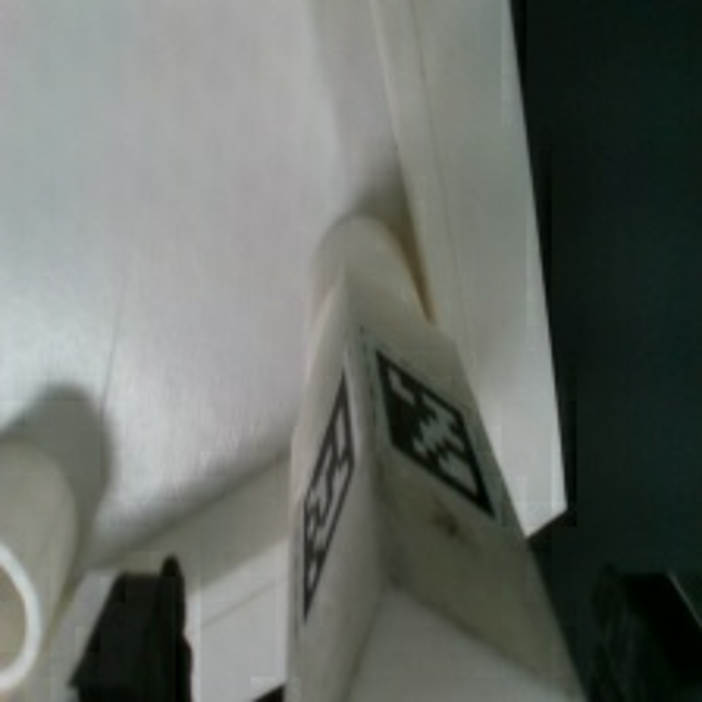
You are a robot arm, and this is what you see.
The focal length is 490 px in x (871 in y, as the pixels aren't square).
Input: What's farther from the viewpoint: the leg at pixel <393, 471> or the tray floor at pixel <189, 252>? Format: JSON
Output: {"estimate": "tray floor"}
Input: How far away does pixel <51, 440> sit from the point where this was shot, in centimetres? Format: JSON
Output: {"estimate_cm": 15.0}
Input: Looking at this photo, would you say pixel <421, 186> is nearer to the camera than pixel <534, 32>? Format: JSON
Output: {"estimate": true}
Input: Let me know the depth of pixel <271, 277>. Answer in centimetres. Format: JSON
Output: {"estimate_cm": 14.4}
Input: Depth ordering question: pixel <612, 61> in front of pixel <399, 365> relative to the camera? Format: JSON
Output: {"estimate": false}
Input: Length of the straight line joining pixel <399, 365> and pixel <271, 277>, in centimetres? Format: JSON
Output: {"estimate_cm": 6.0}
